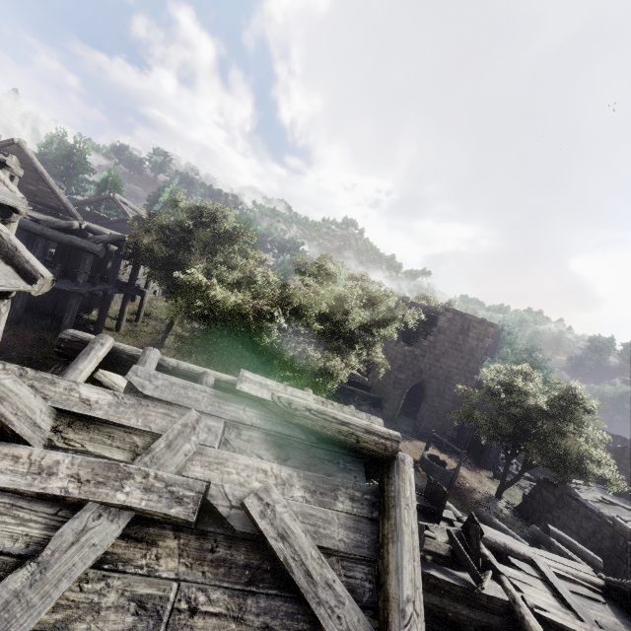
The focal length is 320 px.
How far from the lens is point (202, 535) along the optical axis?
3002mm

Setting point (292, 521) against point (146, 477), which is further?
point (292, 521)

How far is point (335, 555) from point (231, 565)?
111cm

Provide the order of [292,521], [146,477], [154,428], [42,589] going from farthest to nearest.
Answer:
[154,428] > [292,521] > [146,477] > [42,589]

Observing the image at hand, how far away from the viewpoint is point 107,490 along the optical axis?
287 cm

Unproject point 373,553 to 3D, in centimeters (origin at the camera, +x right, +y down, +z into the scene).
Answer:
(64, 265, 352)

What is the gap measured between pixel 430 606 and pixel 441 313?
978 inches

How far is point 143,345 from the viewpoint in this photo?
19766 mm

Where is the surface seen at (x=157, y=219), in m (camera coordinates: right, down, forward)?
(-9.00, -5.47, 17.94)

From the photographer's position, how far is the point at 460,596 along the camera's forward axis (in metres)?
6.78

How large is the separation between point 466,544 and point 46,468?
9.30m

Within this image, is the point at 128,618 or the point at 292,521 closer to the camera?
the point at 128,618

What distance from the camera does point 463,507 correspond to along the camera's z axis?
50.2ft

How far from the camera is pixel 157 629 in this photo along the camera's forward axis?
8.00 feet

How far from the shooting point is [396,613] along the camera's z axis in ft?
9.90

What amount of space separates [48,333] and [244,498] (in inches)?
709

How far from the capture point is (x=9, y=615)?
214cm

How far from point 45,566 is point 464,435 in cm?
2782

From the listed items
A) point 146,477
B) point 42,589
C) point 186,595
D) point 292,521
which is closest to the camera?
point 42,589

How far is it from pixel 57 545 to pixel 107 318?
22785 millimetres

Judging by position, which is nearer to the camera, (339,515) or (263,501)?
(263,501)

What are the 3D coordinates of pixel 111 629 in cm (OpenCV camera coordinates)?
(-151, 233, 235)

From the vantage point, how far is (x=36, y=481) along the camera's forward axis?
2.74m
